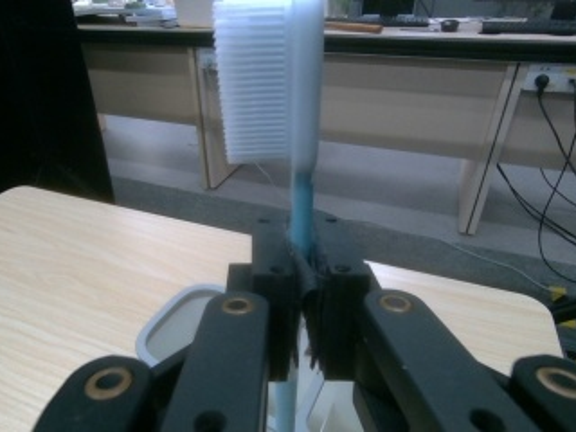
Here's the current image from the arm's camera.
measured depth of the surface at [20, 278] - 446 mm
measured depth of the surface at [251, 27] - 76 mm
proximity winner the surface at [375, 90] vs the surface at [38, 69] - the surface at [38, 69]
the surface at [114, 326] observed depth - 385 mm
camera proximity the surface at [8, 63] vs the surface at [364, 141] - the surface at [8, 63]
the surface at [20, 278] distance from the surface at [114, 326] - 162 mm
